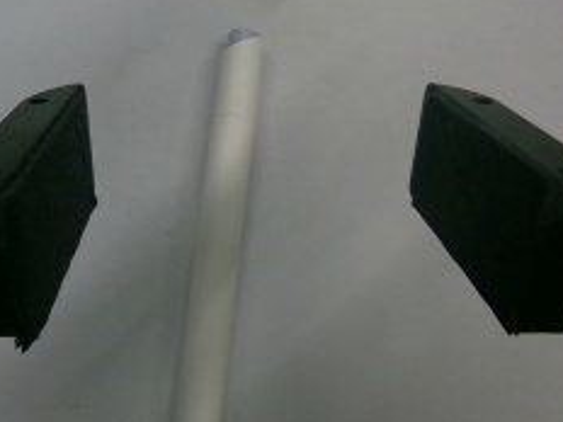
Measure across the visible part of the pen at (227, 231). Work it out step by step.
Physical size ≈ 1.3 cm
Edge pixels: (198, 228), (244, 234)
Apparent size = √((244 - 198)² + (234 - 228)²) = 46 px
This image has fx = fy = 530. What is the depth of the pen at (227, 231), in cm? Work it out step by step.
Depth = focal length × physical size / apparent size = 530 × 1.3 / 46 = 15.0 cm
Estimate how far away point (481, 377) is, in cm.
15.4
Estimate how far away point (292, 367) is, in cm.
15.1
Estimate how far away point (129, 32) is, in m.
0.170
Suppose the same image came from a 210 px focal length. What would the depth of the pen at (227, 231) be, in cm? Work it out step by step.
Depth = focal length × physical size / apparent size = 210 × 1.3 / 46 = 5.9 cm
